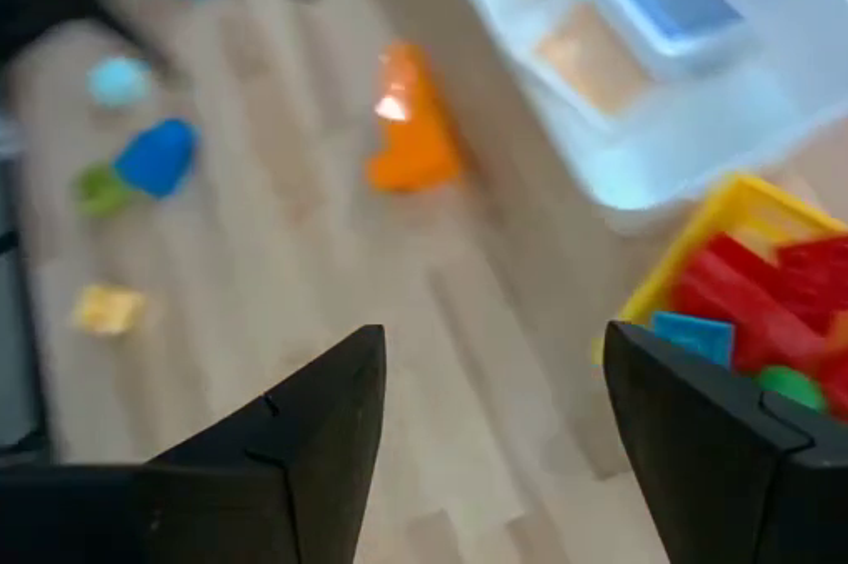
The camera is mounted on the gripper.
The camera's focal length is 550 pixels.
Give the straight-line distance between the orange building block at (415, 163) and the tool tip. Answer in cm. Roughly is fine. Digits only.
24
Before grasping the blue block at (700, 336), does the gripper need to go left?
No
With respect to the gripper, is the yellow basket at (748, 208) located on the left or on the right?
right
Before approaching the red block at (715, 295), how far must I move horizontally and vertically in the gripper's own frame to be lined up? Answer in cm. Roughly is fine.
11 right; 4 down
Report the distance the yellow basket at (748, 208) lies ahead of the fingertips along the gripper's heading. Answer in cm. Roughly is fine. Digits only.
16
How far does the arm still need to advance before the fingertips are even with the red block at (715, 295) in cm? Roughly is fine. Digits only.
13
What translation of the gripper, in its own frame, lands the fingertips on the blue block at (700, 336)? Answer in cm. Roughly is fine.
10 right; 6 down; 12 forward
